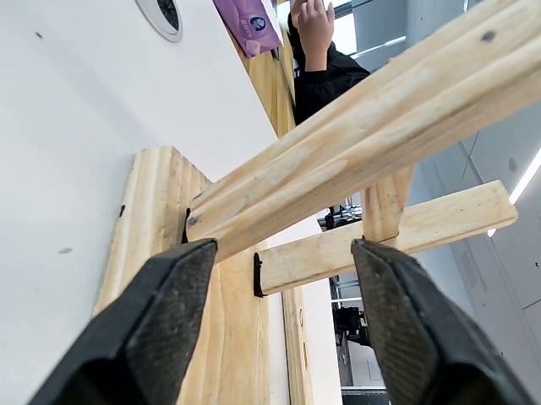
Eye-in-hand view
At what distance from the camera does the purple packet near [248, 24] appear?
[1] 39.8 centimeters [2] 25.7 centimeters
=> [1] 39.8 centimeters
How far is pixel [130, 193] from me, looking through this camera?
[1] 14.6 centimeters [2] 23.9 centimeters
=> [1] 14.6 centimeters
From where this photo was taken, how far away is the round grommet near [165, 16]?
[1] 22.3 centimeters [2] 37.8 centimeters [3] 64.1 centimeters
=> [1] 22.3 centimeters
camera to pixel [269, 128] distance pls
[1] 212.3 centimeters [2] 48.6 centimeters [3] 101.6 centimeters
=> [2] 48.6 centimeters
